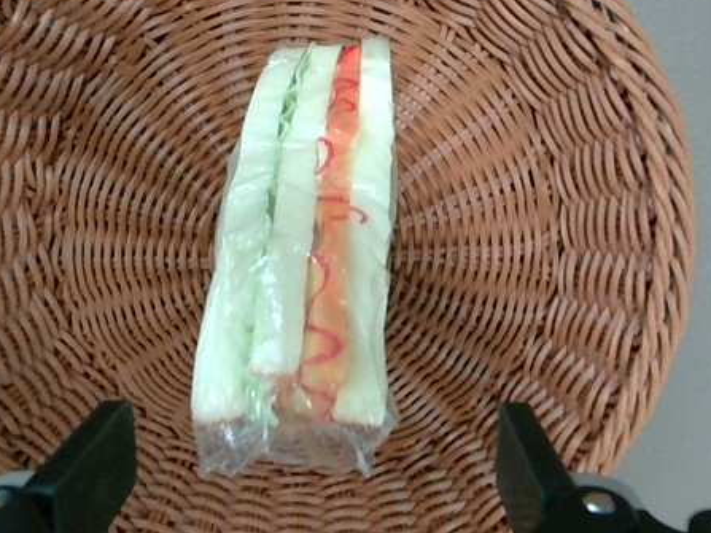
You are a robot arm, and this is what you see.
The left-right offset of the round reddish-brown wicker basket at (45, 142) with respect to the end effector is 4.8 inches left.
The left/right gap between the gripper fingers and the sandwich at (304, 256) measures 0.2 inches left.
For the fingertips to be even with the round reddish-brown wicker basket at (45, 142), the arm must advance 4.2 inches.
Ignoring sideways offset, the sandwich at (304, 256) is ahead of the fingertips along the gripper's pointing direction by 0.3 inches.
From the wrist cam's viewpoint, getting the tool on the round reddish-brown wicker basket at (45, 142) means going up.
